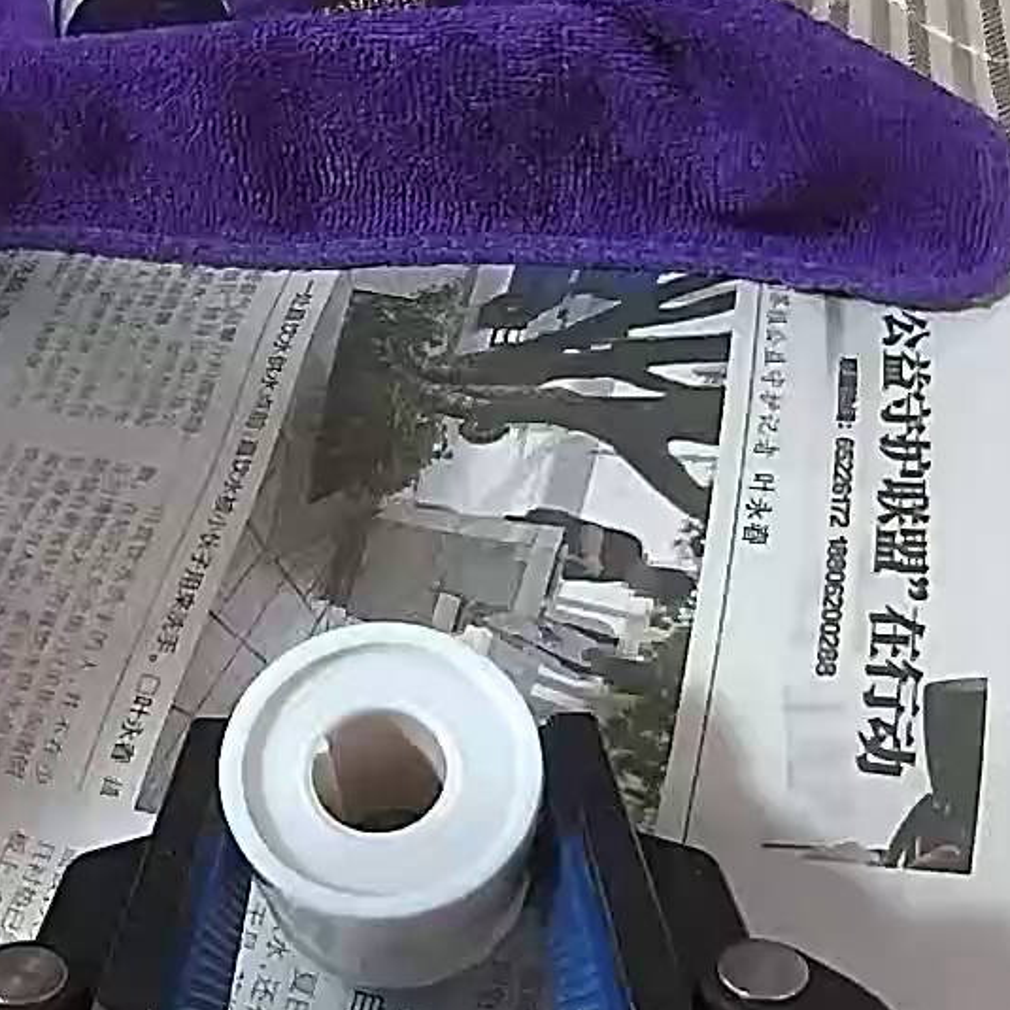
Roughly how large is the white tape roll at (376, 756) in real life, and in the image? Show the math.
Physical span ≈ 2.8 cm
Opposite edges: (223, 805), (538, 805)
Apparent span = 538 - 223 = 315 px
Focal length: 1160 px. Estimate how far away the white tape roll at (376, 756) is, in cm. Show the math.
Distance from the camera = focal length × physical span / apparent span = 1160 × 2.8 / 315 = 10.3 cm
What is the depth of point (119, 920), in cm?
8.5
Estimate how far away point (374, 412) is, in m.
0.158
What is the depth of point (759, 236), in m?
0.156
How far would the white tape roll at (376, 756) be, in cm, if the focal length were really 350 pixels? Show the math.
Distance from the camera = focal length × physical span / apparent span = 350 × 2.8 / 315 = 3.1 cm
